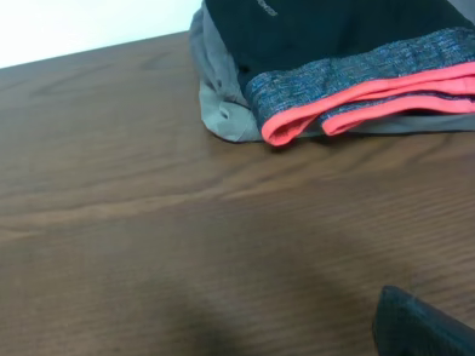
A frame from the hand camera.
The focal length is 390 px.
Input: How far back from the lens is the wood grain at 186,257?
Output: ~26.6 cm
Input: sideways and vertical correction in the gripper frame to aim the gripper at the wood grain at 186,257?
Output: 0.3 cm to the right, then 9.2 cm down
